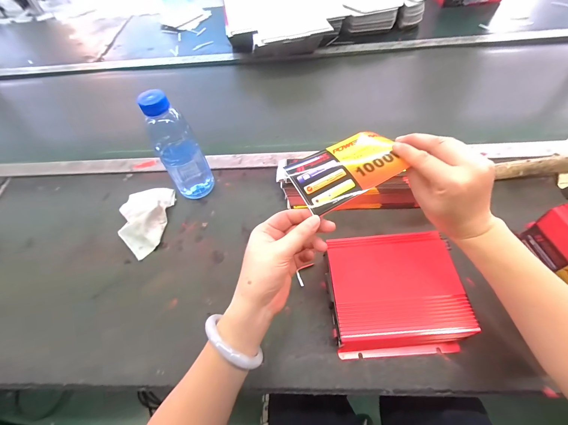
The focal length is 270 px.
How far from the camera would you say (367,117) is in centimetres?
79.1

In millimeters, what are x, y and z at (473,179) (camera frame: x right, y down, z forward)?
(183, -32, 264)

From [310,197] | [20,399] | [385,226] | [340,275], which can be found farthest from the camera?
[20,399]

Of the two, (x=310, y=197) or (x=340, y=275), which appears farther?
(x=340, y=275)

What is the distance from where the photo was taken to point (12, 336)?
44.8cm

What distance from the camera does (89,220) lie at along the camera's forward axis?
54.3 centimetres

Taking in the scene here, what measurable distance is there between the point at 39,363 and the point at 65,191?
32.3cm

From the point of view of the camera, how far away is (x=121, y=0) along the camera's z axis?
110.9 cm

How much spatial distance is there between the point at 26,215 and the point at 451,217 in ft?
2.406

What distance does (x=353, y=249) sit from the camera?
396mm

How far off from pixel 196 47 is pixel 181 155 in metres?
0.583

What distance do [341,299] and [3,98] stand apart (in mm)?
1142

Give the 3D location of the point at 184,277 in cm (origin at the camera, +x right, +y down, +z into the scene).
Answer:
(-16.6, 10.9, 45.5)

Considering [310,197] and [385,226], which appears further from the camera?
[385,226]

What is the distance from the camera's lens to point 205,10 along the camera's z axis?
3.204 feet

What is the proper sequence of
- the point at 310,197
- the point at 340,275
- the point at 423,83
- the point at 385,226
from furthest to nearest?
1. the point at 423,83
2. the point at 385,226
3. the point at 340,275
4. the point at 310,197

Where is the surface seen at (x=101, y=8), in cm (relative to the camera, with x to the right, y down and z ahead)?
(-73.8, -82.9, 110.4)

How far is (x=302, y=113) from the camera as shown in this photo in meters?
0.824

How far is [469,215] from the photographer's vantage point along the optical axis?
28.1 centimetres

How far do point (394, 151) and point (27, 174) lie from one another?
746mm

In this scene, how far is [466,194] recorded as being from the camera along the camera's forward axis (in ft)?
0.878

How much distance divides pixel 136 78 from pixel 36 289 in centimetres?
61.5

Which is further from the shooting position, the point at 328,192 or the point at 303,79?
the point at 303,79
